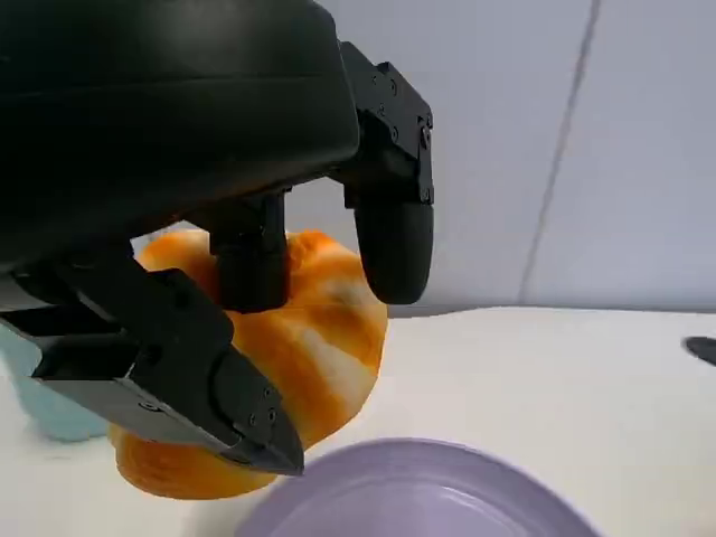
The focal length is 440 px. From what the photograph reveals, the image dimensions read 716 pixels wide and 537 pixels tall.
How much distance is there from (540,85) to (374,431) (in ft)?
1.123

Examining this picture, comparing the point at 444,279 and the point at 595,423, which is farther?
the point at 444,279

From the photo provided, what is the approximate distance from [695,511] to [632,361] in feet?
0.552

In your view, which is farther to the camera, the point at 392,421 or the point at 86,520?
the point at 392,421

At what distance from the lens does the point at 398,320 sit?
0.484 m

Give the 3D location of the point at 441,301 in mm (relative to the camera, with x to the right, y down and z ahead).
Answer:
(92, 37, 525)

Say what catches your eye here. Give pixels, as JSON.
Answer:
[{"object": "bread", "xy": [280, 346]}]

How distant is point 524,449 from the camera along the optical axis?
31.7 cm

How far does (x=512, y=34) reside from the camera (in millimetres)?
386

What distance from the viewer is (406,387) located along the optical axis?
0.377 metres

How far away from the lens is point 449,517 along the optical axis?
0.257m

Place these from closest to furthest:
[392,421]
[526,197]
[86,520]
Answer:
[86,520] → [392,421] → [526,197]

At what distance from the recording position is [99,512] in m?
0.249

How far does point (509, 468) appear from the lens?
26.0cm

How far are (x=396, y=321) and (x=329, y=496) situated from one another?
0.238 m

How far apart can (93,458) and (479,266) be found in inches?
15.69

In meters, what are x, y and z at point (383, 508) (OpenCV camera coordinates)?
(0.011, 0.143, 0.261)

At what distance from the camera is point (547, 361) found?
41.8cm
